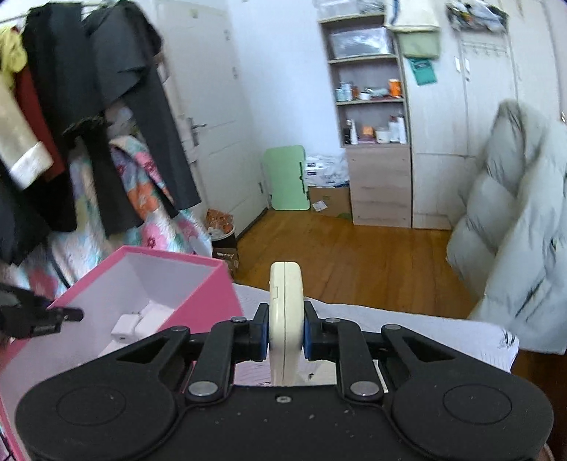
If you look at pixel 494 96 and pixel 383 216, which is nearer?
pixel 494 96

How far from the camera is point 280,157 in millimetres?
2367

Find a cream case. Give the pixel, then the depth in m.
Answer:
(286, 316), 0.113 m

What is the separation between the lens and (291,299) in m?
0.12

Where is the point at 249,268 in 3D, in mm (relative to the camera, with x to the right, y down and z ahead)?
(-221, 247, 1775)

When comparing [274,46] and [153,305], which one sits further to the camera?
[274,46]

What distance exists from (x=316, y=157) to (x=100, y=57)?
172.6cm

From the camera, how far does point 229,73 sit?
6.403ft

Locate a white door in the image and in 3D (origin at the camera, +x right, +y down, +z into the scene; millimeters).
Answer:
(210, 114), at (-523, -844, 1808)

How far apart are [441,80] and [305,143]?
123.1cm

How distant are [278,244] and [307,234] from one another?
23.0 centimetres

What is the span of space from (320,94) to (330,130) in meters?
0.30

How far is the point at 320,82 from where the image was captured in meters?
1.87

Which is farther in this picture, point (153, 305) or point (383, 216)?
point (383, 216)

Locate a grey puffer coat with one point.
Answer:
(523, 235)

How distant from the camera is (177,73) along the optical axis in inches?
58.10

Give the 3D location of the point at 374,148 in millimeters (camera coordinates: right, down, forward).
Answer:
(601, -554, 1693)

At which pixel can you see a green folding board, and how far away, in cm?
(287,178), 243.7 cm

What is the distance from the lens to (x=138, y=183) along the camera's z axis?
101.9 centimetres

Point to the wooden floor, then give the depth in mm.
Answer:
[360,258], 1668 mm

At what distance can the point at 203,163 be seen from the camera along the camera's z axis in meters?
1.79

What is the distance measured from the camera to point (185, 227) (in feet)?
4.01
